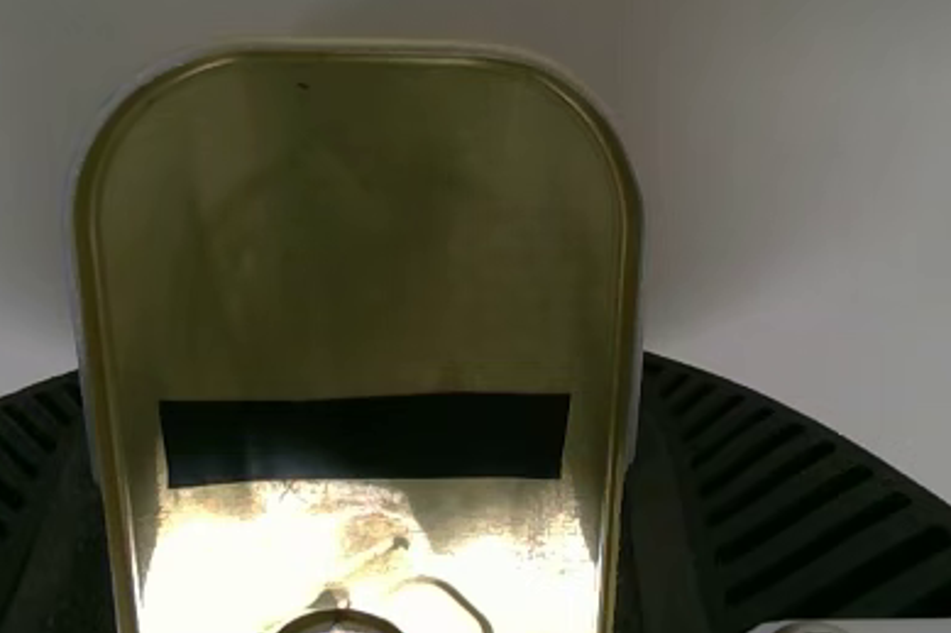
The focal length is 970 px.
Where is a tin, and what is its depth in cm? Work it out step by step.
Pixel: (377, 221)
Edge pixels: (94, 470), (627, 470)
Size in the image = 627 - 94 = 533 px
Physical size ≈ 5.3 cm
Distance = focal length · physical size / size in the image = 970 · 5.3 / 533 = 9.6 cm
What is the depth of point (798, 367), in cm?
14.9
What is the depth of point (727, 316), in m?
0.146
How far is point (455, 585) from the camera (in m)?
0.109
